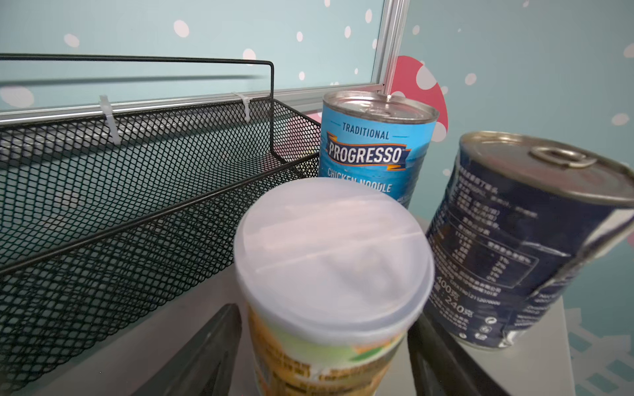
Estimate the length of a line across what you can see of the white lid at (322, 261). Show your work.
Physical size ≈ 5.8 cm
Opposite edges: (235, 261), (433, 261)
Size in the image = 433 − 235 = 198 px
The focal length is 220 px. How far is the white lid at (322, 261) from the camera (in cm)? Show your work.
Distance = focal length × physical size / size in the image = 220 × 5.8 / 198 = 6.4 cm
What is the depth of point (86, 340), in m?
0.13
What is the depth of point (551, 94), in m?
0.35
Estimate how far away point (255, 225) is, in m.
0.07
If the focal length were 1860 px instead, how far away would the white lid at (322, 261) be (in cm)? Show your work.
Distance = focal length × physical size / size in the image = 1860 × 5.8 / 198 = 54.5 cm
